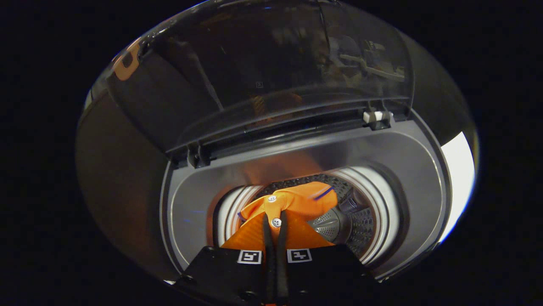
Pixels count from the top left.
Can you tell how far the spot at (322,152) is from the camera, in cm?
13.7 centimetres

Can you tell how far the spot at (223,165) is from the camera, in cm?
14.7 centimetres

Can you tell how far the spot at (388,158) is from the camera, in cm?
13.5 centimetres

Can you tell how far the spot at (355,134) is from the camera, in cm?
12.2 centimetres

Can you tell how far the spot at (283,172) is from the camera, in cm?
16.4 centimetres

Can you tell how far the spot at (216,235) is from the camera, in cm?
18.2 centimetres

